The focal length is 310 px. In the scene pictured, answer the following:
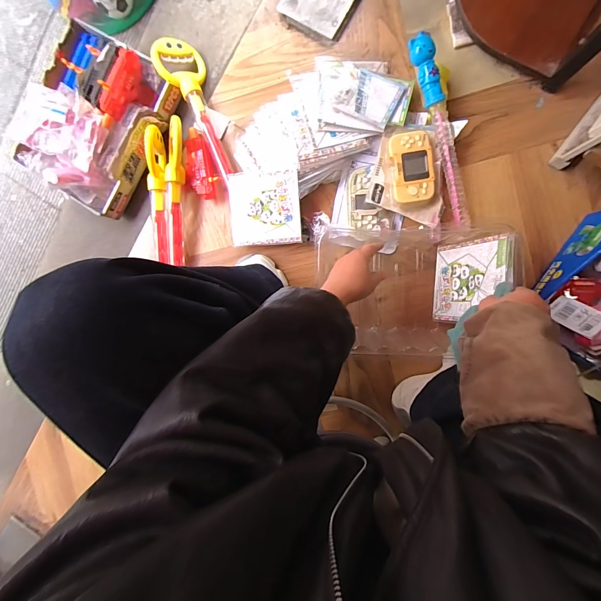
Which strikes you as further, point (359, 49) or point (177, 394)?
point (359, 49)

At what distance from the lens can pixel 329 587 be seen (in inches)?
6.72

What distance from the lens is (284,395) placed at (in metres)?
0.29

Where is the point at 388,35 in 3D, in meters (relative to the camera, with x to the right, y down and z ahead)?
(0.170, -0.513, 0.608)

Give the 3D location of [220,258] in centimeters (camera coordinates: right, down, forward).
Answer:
(-17.7, -9.4, 69.6)

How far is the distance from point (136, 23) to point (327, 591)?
108.6cm

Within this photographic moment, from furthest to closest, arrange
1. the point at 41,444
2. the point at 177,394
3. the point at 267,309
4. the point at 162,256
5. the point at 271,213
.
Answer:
the point at 41,444 → the point at 162,256 → the point at 271,213 → the point at 267,309 → the point at 177,394

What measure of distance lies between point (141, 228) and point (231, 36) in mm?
448

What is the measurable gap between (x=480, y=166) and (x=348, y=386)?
50.4cm

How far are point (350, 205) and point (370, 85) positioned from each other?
0.710 ft

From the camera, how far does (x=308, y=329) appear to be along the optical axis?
33.1cm

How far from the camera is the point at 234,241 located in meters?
0.66

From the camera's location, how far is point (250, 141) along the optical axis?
2.062ft

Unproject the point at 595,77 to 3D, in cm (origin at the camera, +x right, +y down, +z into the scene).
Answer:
(52.8, -39.8, 56.1)

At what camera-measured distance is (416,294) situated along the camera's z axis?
2.066 feet

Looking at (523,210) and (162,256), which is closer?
(523,210)

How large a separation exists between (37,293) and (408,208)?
0.56 metres

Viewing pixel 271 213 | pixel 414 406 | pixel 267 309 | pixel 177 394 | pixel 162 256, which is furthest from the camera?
pixel 162 256

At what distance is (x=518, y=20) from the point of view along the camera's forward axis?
1.754ft

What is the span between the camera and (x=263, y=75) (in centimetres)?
64.9

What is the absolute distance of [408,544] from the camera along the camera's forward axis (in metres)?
0.19

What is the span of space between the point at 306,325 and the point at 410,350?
0.28 metres
